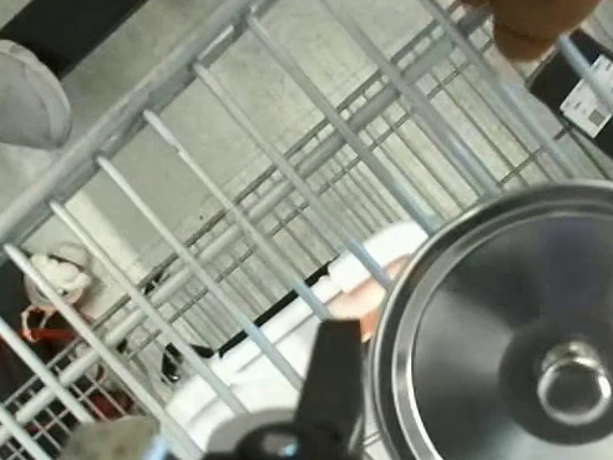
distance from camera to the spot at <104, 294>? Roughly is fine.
1.09 meters
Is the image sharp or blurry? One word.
Blurry
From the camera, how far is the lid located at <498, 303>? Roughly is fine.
0.24 meters
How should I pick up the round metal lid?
Grip it by the knob in its center and lift it straight up.
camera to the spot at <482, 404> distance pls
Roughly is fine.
0.25 meters
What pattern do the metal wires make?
They form a grid of parallel bars crossed by thicker rails.
